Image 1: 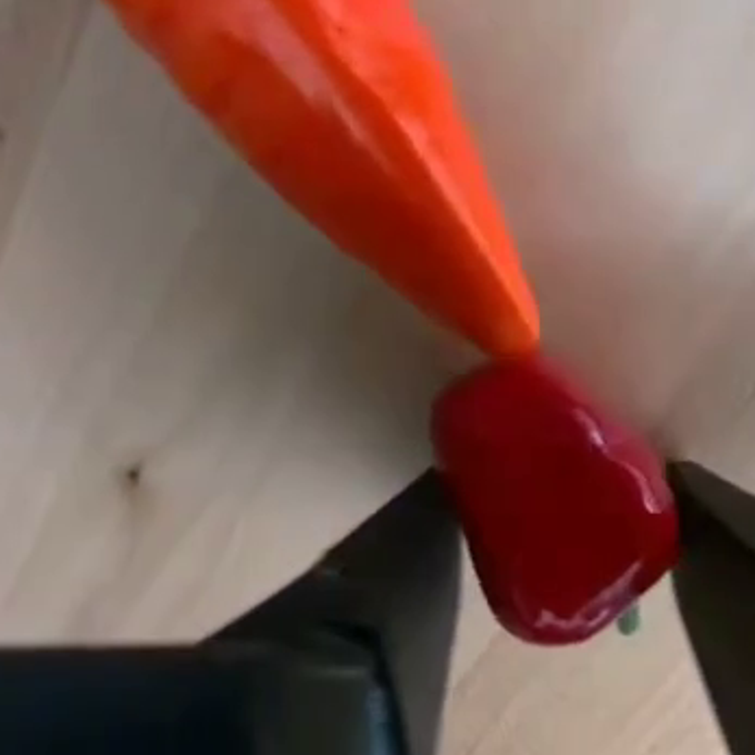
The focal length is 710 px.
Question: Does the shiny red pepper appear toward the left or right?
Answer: right

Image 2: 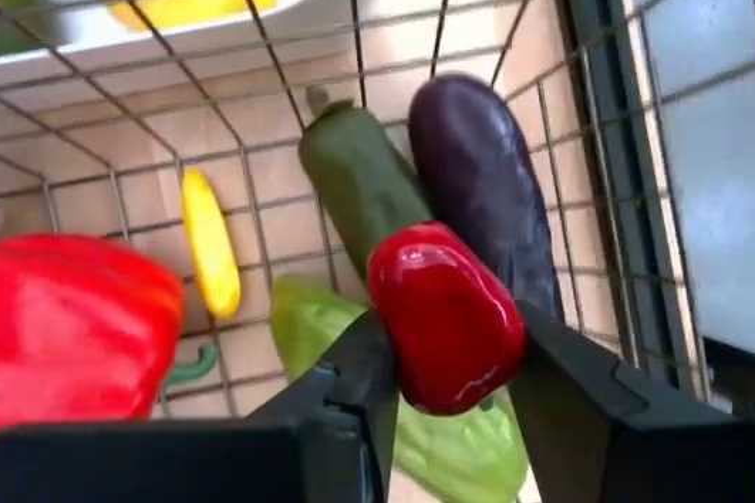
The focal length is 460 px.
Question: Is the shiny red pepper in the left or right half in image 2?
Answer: left

